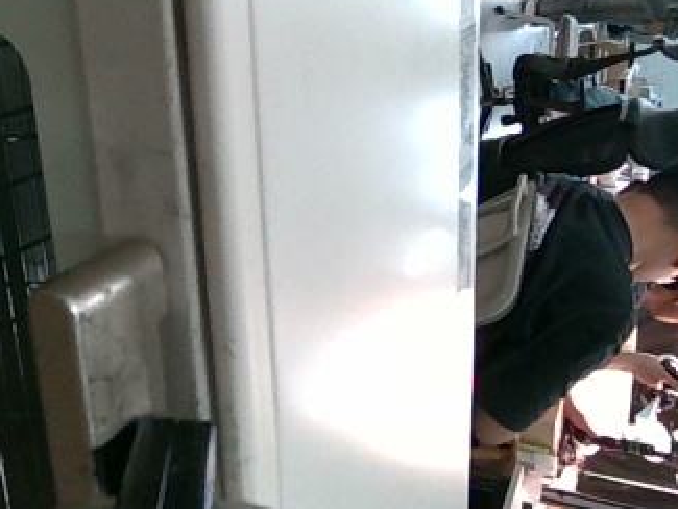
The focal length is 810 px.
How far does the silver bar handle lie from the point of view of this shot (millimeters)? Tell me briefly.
The depth is 144mm.
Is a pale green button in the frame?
no
